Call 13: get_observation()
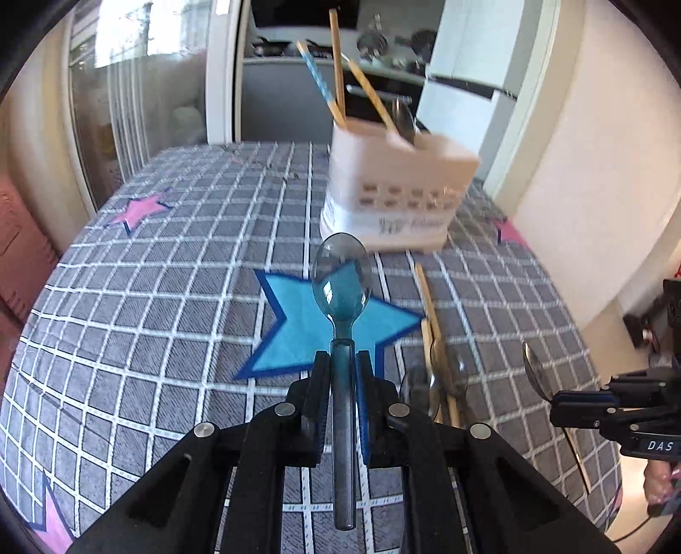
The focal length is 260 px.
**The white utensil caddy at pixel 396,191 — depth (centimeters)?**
23.1

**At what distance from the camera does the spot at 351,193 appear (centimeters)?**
22.7

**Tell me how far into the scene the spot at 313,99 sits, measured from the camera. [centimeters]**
150.4

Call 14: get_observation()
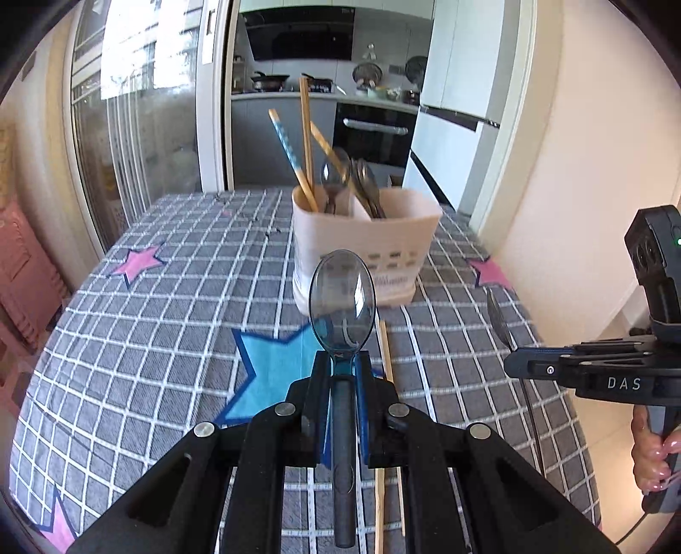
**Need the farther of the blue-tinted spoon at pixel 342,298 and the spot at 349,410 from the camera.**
blue-tinted spoon at pixel 342,298

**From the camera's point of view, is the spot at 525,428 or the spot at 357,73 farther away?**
spot at 357,73

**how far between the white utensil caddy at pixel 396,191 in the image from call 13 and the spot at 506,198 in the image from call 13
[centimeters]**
44.0

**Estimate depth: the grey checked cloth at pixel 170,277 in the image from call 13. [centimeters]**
22.6

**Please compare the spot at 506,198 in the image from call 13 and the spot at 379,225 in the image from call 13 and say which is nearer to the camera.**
spot at 379,225 in the image from call 13

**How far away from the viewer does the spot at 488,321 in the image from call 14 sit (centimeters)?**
32.7

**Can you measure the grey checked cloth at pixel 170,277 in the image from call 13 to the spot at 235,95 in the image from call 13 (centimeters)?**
48.6

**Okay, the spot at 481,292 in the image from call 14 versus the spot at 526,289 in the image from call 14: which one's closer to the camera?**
spot at 481,292 in the image from call 14

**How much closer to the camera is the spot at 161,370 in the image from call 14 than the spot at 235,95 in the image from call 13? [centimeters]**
21.4

